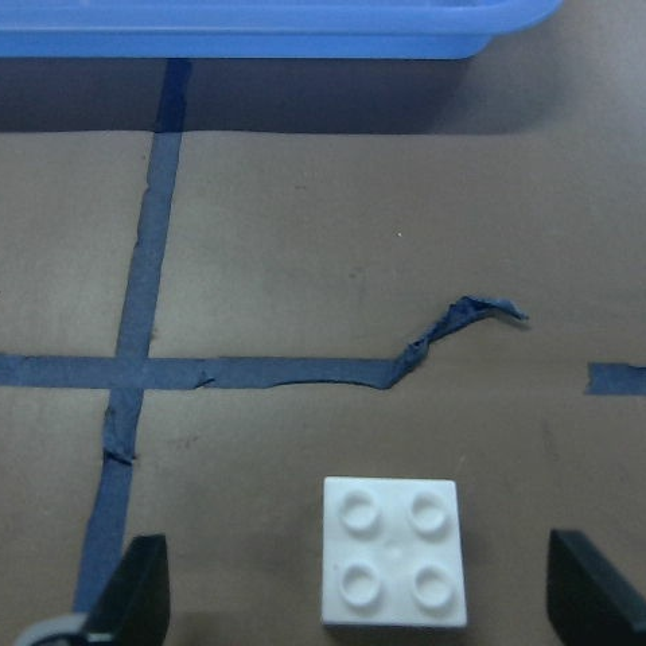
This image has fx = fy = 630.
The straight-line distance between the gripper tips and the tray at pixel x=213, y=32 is 167 mm.
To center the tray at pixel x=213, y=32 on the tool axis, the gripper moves 44 mm left and 149 mm up.
